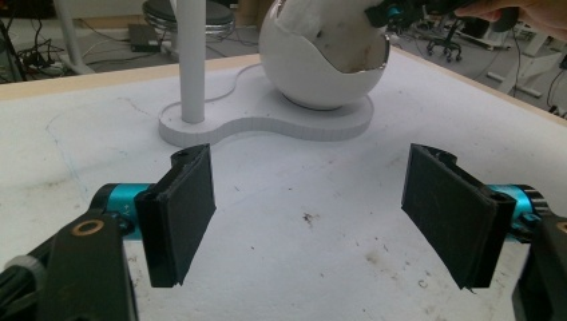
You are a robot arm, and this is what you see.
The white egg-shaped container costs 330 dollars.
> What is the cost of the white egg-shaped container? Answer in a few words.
330 dollars
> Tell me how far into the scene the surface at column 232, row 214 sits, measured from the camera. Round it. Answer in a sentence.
That's 20 centimetres.
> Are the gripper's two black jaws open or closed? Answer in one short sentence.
The gripper's jaws are open.
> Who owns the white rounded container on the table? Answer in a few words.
The photo can't tell me that.
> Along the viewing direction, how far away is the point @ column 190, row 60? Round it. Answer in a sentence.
It's roughly 23 centimetres from the lens.
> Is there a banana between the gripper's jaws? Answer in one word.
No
